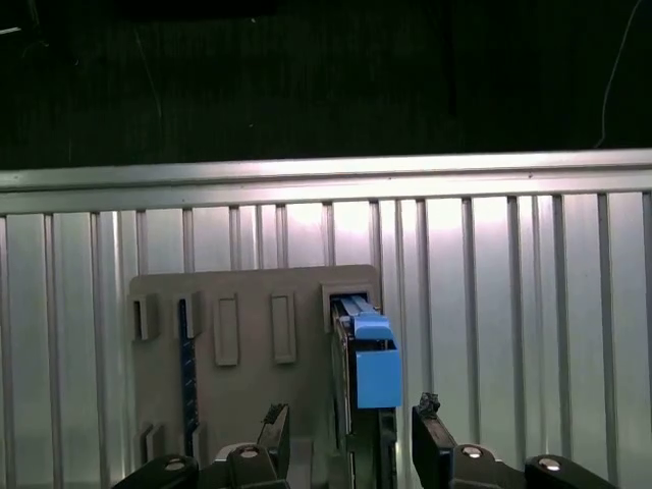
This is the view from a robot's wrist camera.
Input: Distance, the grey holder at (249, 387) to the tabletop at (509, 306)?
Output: 0.230 metres.
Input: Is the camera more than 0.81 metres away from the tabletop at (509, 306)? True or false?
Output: False.
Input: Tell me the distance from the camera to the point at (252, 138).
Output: 1.130 metres.
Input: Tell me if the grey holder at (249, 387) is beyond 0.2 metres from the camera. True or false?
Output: True.
